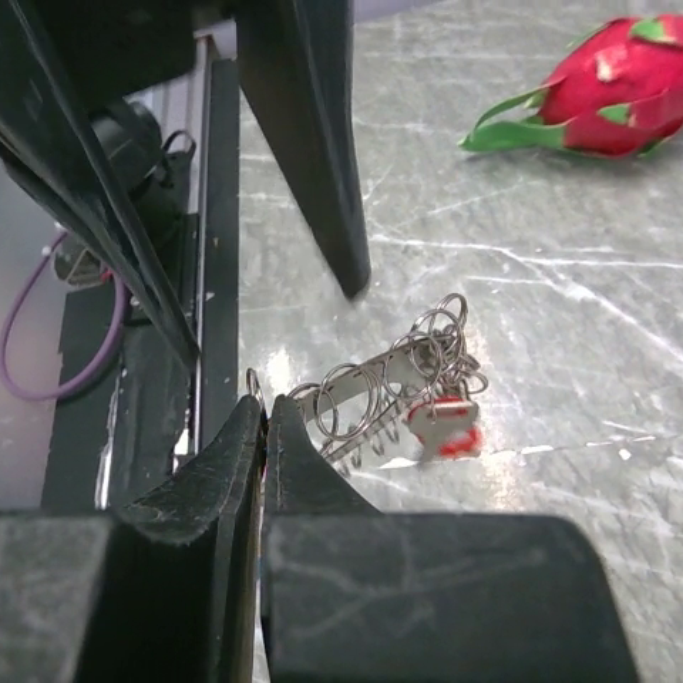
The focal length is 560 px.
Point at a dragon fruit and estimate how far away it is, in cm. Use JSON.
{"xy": [635, 78], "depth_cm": 38.8}
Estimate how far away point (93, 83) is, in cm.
14.6
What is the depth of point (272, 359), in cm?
44.2
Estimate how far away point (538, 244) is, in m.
0.434
